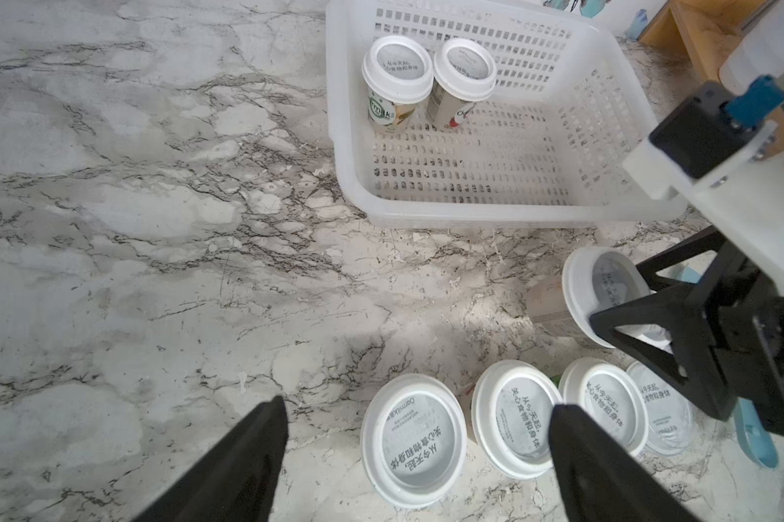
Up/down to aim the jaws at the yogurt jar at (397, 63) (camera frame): up
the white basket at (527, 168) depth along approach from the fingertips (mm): 356
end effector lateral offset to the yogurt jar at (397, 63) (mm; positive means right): -19
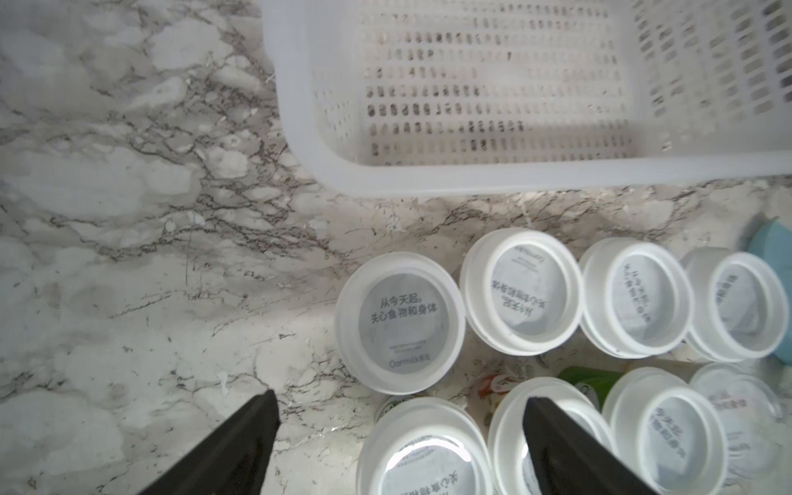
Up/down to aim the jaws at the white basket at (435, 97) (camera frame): up
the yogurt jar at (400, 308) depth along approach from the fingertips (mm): 65
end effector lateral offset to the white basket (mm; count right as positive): 32
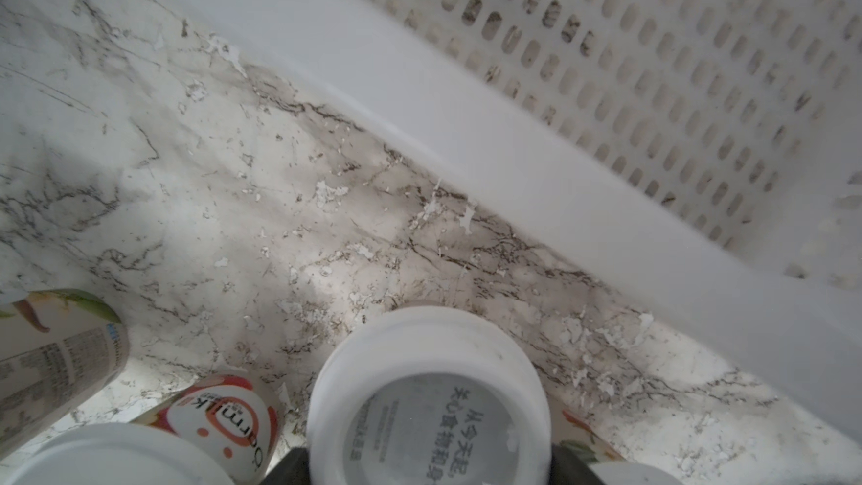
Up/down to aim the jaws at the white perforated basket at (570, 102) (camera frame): up
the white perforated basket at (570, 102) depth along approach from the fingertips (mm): 97
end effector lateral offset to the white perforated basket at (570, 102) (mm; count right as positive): 63
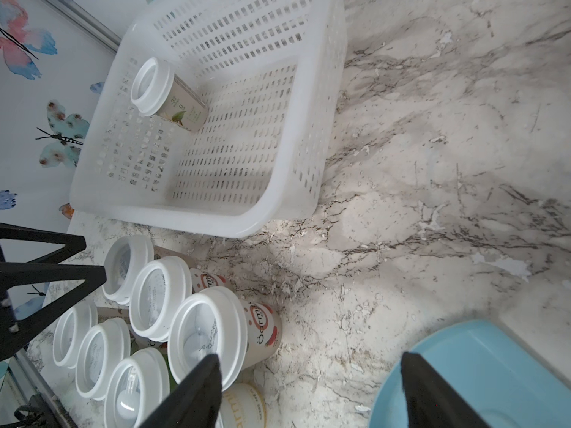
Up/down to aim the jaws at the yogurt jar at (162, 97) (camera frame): up
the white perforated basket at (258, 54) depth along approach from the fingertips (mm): 330
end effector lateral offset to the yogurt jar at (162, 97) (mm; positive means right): -183
